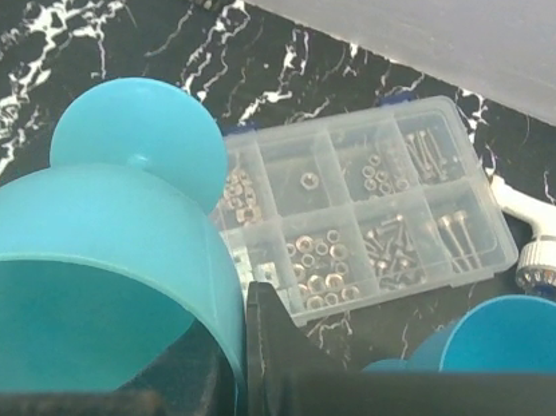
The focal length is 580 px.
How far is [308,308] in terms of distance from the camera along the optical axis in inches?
14.74

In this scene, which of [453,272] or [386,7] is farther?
[386,7]

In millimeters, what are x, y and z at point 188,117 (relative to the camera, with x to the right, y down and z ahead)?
(-38, -38, 241)

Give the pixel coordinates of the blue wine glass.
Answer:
[83,244]

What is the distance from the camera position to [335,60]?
490 millimetres

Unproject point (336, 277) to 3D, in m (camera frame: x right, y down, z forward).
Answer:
(0.038, 0.046, 0.383)

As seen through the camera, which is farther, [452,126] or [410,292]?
[452,126]

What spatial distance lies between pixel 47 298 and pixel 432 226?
301 millimetres

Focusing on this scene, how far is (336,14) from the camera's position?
47.9 centimetres

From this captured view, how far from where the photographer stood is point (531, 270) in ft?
1.352

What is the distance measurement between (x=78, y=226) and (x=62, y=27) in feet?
1.375

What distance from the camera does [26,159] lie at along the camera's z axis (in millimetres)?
423

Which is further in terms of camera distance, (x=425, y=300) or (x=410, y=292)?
(x=425, y=300)

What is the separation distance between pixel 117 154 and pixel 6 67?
272 mm

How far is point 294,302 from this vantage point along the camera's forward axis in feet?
1.228

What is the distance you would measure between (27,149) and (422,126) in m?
0.292

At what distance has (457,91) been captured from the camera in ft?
1.621

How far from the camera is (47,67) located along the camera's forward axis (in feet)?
1.490
